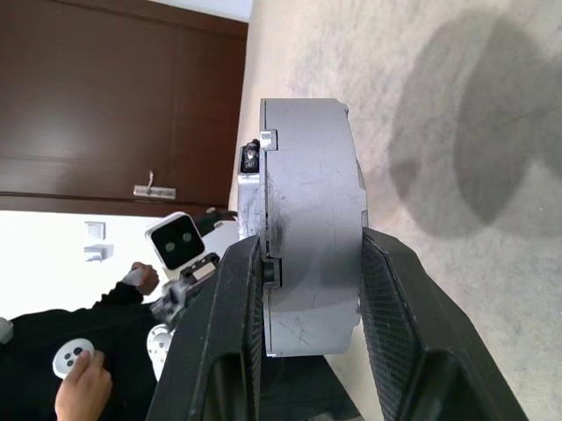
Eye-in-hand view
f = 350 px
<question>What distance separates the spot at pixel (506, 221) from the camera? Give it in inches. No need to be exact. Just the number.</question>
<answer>6</answer>
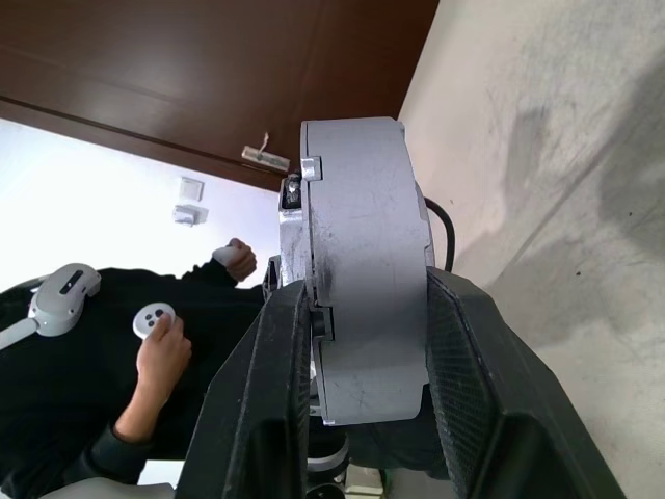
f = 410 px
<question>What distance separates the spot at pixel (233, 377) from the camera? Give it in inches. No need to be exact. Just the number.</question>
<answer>3</answer>
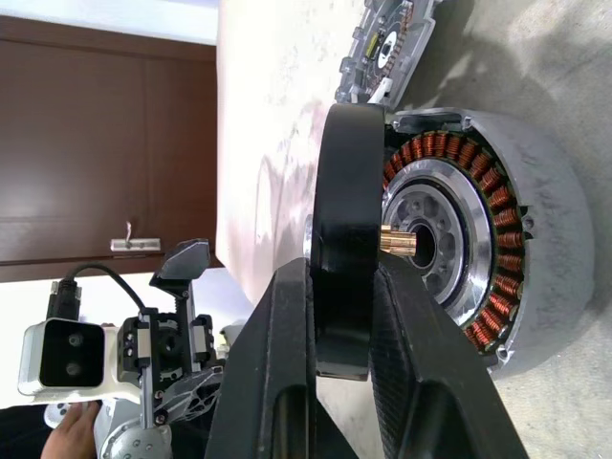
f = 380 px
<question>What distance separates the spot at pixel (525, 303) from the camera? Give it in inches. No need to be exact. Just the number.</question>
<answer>4</answer>
